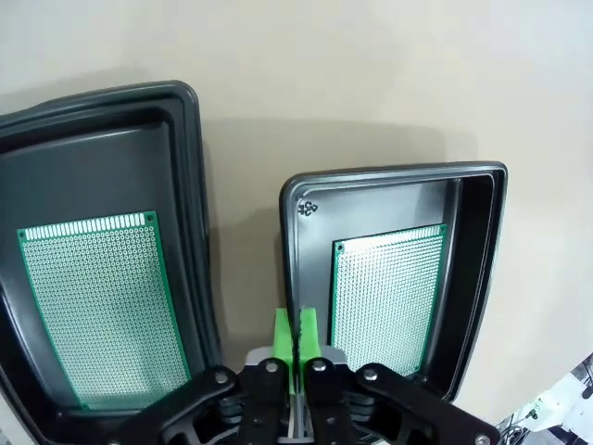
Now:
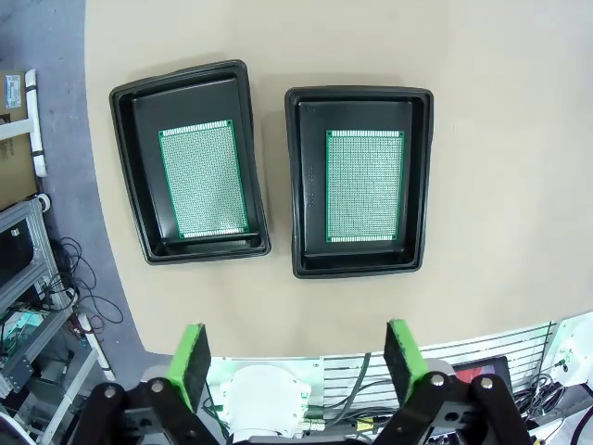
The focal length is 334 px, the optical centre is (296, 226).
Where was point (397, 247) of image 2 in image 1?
[420, 378]
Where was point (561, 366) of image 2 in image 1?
[531, 416]
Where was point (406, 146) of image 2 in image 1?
[446, 246]
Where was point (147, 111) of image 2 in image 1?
out of view
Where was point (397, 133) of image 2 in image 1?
[438, 230]
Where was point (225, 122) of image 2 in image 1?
[142, 218]
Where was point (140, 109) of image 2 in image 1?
out of view
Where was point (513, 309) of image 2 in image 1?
[516, 396]
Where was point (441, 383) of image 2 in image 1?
on the gripper
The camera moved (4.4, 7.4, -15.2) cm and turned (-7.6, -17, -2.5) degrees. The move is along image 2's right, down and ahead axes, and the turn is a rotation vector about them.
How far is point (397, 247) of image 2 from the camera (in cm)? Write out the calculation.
Match in image 1: (420, 378)
Lens distortion: too large to triangulate
Depth by eye ≈ 36.3 cm
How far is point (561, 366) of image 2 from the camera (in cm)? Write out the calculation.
Match in image 1: (531, 416)
Lens distortion: too large to triangulate
Depth by eye ≈ 60.2 cm
